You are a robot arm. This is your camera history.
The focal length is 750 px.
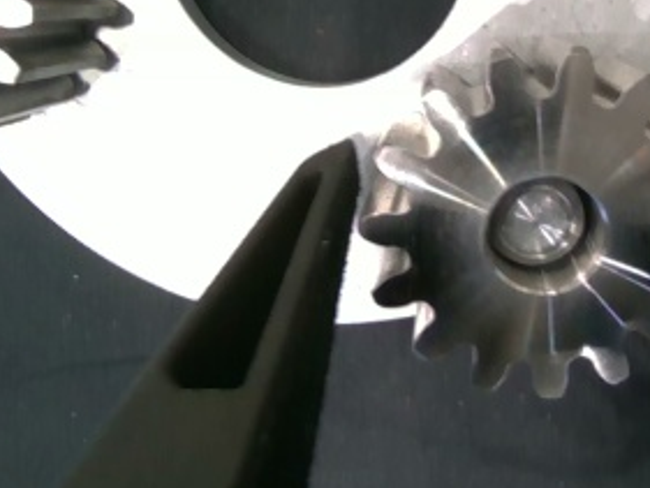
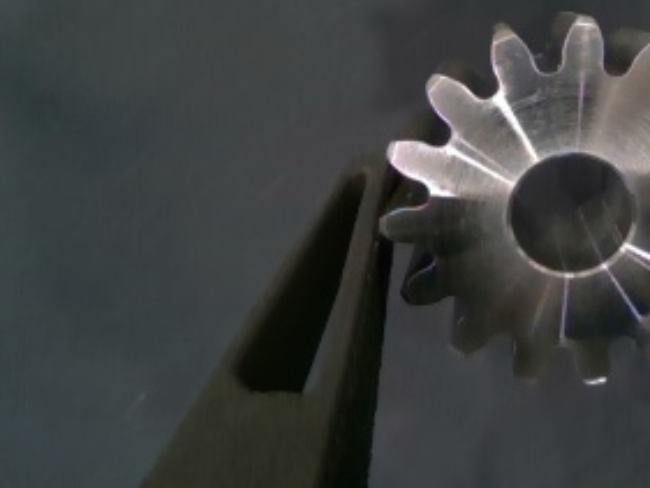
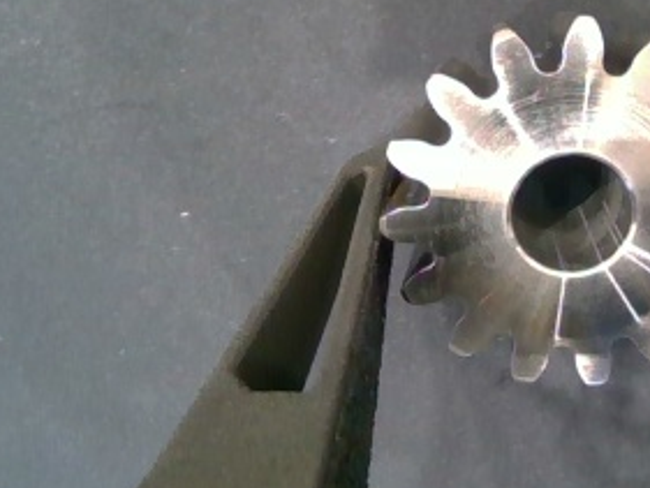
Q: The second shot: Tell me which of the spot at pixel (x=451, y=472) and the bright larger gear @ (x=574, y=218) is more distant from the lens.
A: The spot at pixel (x=451, y=472), by depth.
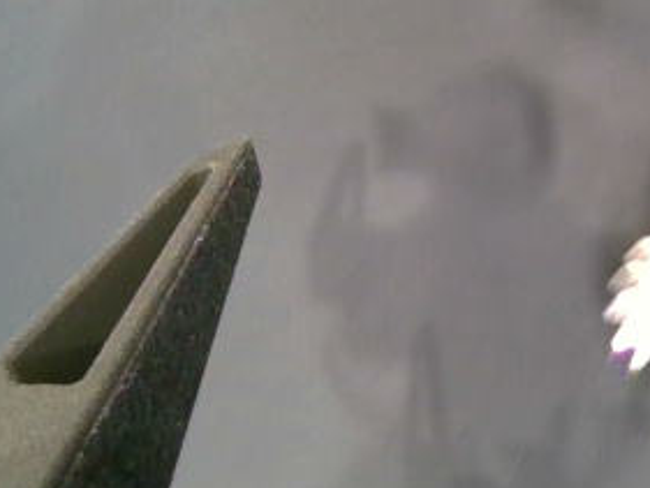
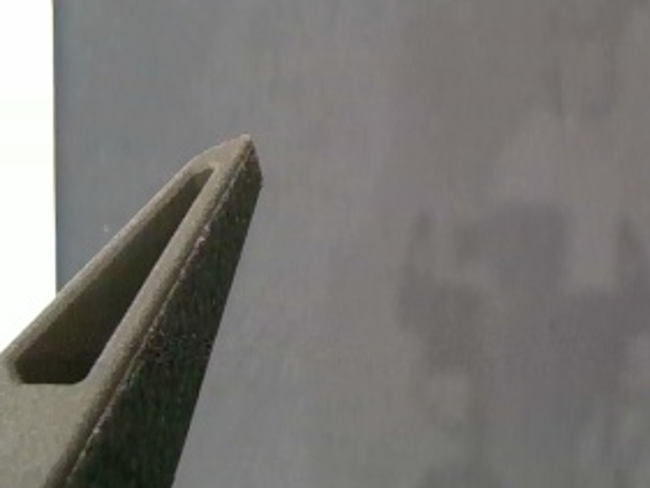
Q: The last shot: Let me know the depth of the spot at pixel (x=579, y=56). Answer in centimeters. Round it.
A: Its depth is about 38 cm.
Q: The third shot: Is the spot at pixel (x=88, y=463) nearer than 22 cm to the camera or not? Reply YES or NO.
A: YES.
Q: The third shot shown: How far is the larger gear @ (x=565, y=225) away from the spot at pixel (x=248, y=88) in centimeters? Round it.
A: Approximately 6 cm.
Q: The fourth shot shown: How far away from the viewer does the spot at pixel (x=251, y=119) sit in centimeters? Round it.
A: 27 cm or so.
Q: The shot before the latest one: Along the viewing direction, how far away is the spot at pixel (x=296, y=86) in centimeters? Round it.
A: 26 cm.
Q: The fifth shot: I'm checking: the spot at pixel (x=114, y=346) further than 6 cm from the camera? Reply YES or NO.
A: YES.
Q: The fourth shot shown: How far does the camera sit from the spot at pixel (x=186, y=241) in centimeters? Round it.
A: Roughly 10 cm from the viewpoint.
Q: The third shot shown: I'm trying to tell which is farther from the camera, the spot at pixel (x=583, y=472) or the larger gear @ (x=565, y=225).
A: Looks like the spot at pixel (x=583, y=472).
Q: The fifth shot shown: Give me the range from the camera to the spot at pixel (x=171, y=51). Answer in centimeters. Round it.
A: Its depth is about 44 cm.
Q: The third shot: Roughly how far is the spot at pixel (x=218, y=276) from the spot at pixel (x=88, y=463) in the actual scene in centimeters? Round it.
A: The distance is about 5 cm.
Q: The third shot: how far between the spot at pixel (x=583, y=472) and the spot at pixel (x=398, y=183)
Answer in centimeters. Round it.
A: Around 8 cm.
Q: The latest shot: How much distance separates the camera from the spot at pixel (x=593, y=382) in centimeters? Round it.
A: Estimated at 40 cm.
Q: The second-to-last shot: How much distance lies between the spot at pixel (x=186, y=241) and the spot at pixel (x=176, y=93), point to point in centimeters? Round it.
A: I'd say 18 cm.
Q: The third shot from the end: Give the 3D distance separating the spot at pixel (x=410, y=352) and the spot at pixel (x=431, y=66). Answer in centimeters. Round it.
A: Looks like 6 cm.
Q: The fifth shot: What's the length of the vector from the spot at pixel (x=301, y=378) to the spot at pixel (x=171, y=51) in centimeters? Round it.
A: Around 20 cm, point to point.
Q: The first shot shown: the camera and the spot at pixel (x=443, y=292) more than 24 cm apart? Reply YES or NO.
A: NO.
